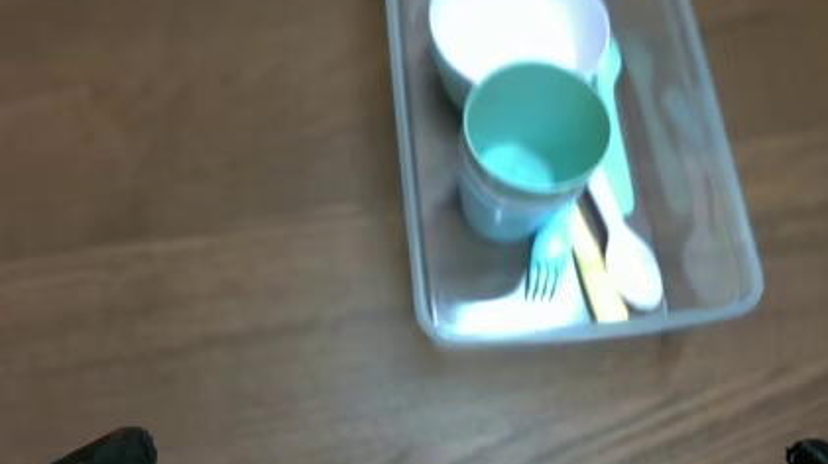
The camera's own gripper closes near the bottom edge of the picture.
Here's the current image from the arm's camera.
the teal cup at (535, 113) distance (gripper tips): 29.2 centimetres.
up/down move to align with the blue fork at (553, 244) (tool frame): 12.1 centimetres down.
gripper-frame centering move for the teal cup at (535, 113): 3.5 centimetres to the right and 2.6 centimetres down.
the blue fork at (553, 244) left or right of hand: Right.
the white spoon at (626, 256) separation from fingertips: 35.4 centimetres.
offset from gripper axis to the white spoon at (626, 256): 10.3 centimetres to the right and 13.1 centimetres down.
